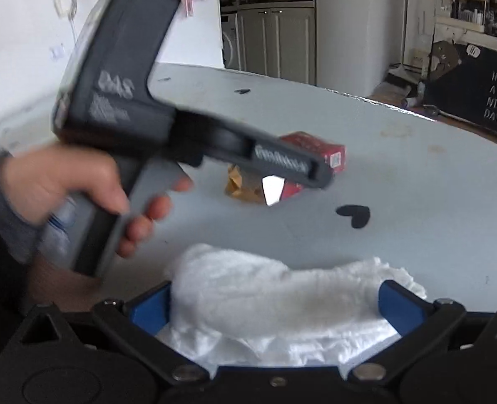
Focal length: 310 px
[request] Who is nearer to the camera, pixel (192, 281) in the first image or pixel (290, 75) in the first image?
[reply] Pixel (192, 281) in the first image
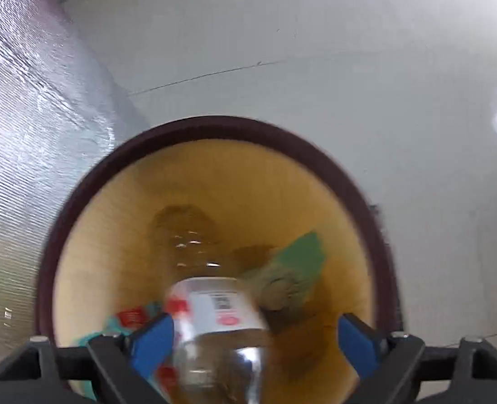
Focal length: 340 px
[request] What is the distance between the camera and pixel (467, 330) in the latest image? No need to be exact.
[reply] Approximately 57 cm
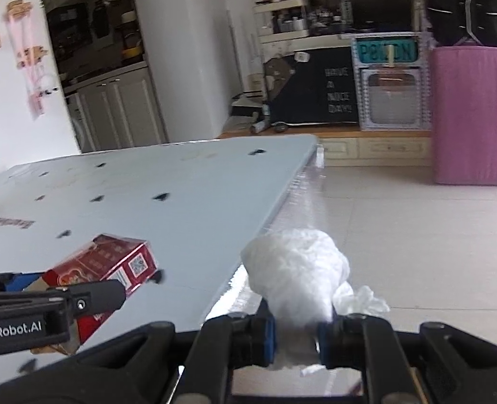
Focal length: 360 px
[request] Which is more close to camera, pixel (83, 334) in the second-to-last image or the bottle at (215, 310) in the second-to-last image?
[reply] The bottle at (215, 310) in the second-to-last image
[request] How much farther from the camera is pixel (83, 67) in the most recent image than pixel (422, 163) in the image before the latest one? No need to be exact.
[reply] 260 cm
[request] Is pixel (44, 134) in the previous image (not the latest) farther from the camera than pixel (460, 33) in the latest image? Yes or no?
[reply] No
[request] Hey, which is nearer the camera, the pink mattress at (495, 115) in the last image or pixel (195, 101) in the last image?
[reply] The pink mattress at (495, 115) in the last image
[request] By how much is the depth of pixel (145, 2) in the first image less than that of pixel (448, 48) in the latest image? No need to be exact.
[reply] 136 cm
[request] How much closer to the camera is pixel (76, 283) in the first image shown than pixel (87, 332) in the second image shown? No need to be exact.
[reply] 7 cm
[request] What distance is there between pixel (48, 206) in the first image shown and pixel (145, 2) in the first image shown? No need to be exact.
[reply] Approximately 11 cm
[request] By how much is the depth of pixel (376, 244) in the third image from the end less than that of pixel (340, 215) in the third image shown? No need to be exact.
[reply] 159 cm
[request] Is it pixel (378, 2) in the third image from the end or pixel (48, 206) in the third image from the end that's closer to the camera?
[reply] Pixel (48, 206) in the third image from the end
